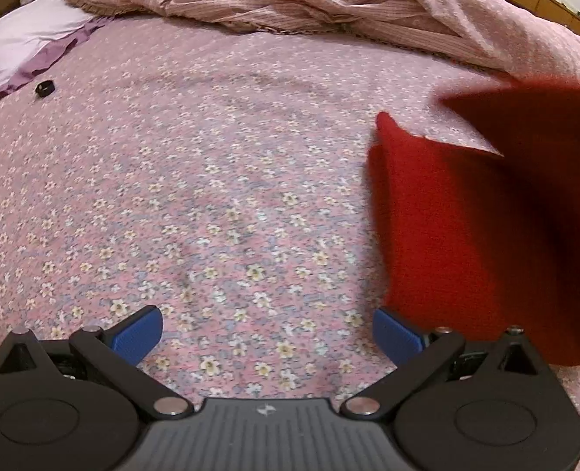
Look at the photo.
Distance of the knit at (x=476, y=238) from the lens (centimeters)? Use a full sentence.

The knit at (x=476, y=238) has a depth from the camera of 21 centimeters.

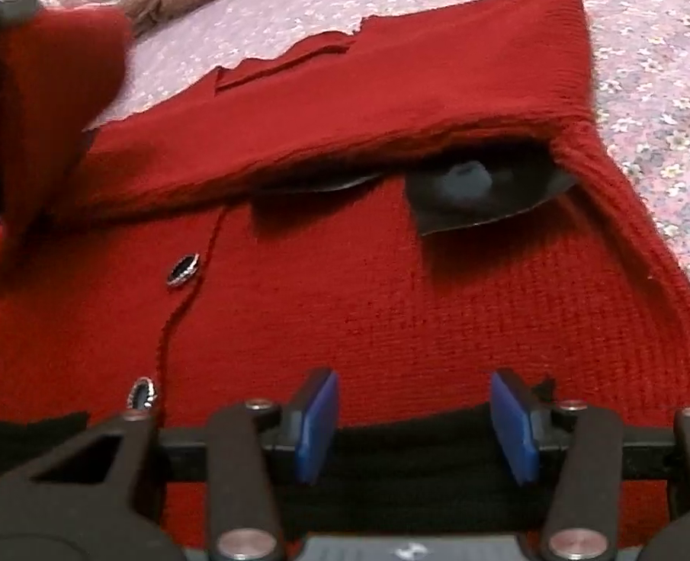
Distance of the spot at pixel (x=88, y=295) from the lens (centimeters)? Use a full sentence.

The spot at pixel (x=88, y=295) has a depth from the camera of 30 centimeters.

